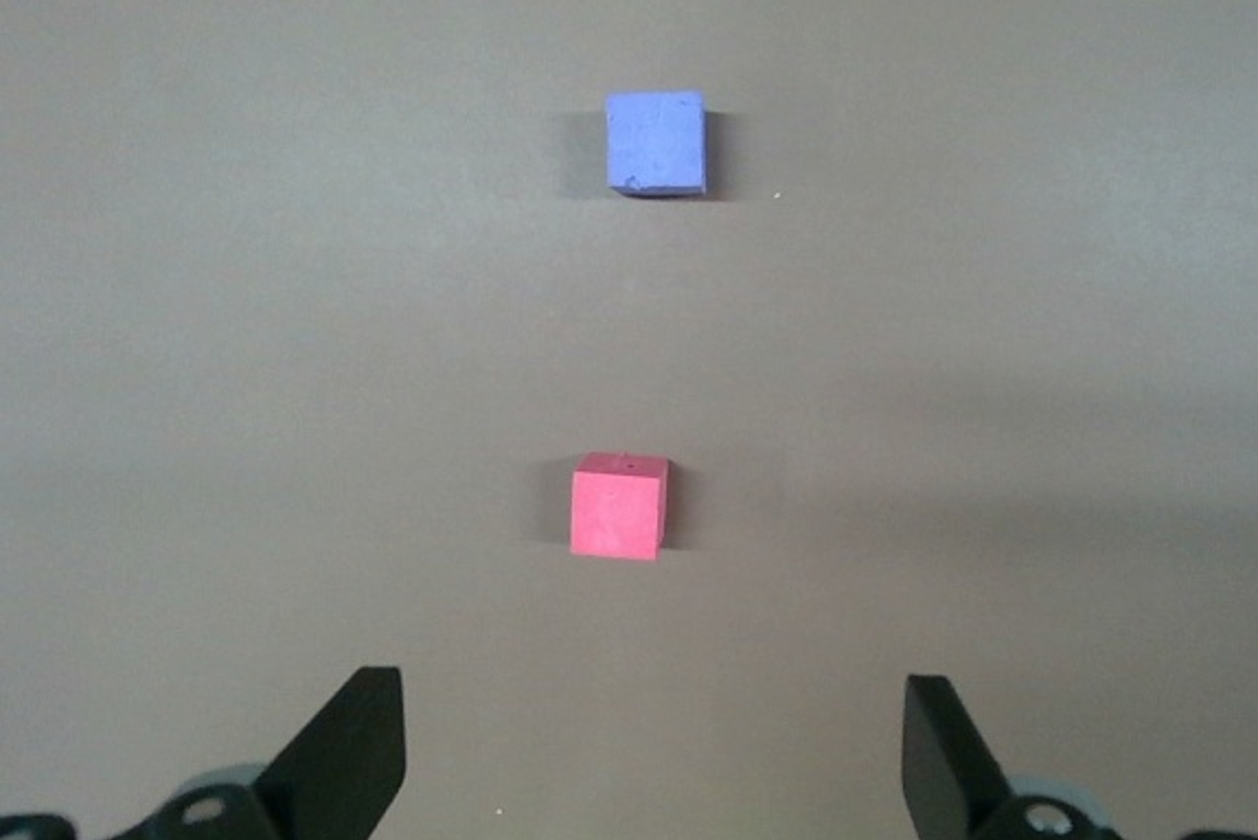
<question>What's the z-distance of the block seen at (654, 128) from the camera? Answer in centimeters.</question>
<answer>54.5cm.</answer>
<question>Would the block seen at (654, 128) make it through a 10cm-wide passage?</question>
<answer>Yes.</answer>
